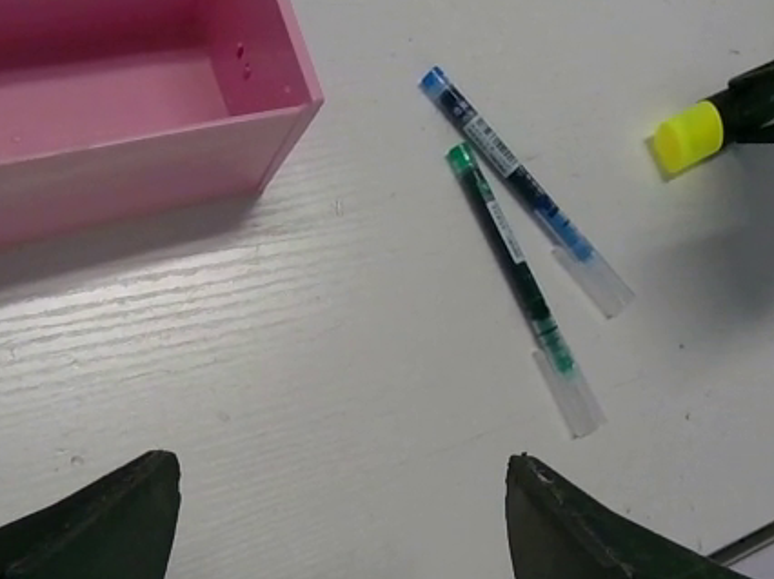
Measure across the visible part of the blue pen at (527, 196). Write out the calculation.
Real size ≈ 14.2 cm
Opposite edges: (426, 76), (623, 309)
Size in pixels = √((623 − 426)² + (309 − 76)²) = 305 px
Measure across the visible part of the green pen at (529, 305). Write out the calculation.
Real size ≈ 14.1 cm
Opposite edges: (455, 148), (589, 430)
Size in pixels = √((589 − 455)² + (430 − 148)²) = 312 px
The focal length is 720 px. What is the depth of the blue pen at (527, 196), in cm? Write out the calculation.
Distance from the camera = focal length × real size / size in pixels = 720 × 14.2 / 305 = 33.5 cm
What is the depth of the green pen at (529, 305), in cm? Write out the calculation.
Distance from the camera = focal length × real size / size in pixels = 720 × 14.1 / 312 = 32.5 cm
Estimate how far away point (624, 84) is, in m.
0.361
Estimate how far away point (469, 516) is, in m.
0.303
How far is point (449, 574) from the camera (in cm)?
29.6
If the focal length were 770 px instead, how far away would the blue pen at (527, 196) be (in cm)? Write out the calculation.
Distance from the camera = focal length × real size / size in pixels = 770 × 14.2 / 305 = 35.8 cm
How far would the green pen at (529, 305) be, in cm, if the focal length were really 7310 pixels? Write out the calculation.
Distance from the camera = focal length × real size / size in pixels = 7310 × 14.1 / 312 = 330.4 cm
